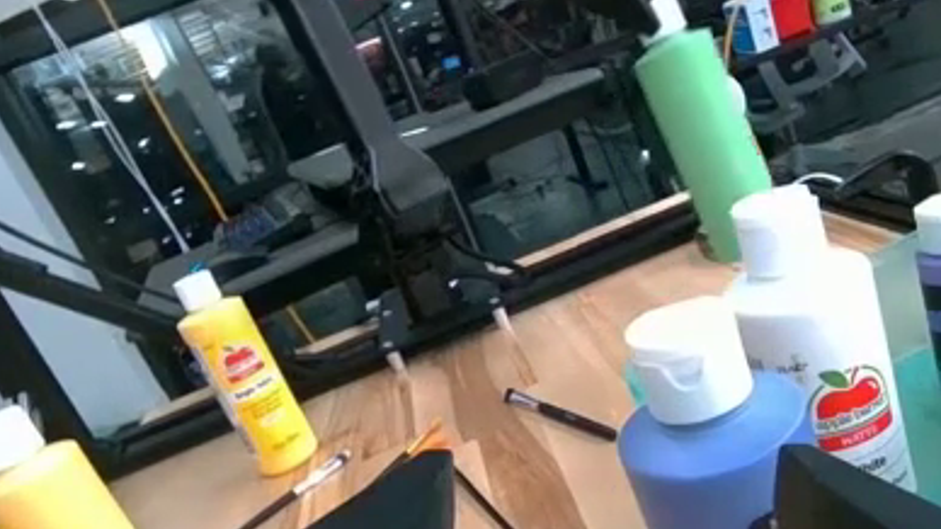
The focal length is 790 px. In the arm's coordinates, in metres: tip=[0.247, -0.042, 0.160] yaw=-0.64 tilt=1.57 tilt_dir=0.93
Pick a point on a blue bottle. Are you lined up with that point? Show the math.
Blue bottle: pixel (714, 486)
Where the gripper would land if lowered vertically: below the image
Gap right in the image ≈ 0.010 m
Gap up in the image ≈ 0.065 m
Image right, in the arm's axes = (cos(yaw), sin(yaw)) = (cos(-0.64), sin(-0.64)) = (0.802, -0.597)
Image up, in the arm's axes = (-sin(yaw), cos(yaw)) = (0.597, 0.802)
Move = gap right × image right + gap up × image up = 0.010 × (0.802, -0.597) + 0.065 × (0.597, 0.802) = (0.047, 0.046) m
Target = tip + move = (0.247, -0.042) + (0.047, 0.046) = (0.294, 0.004) m
Distance to move = √(0.047² + 0.046²) = 0.066 m
Lined up (within 0.02 m)? 0.066 ≥ 0.02, so no
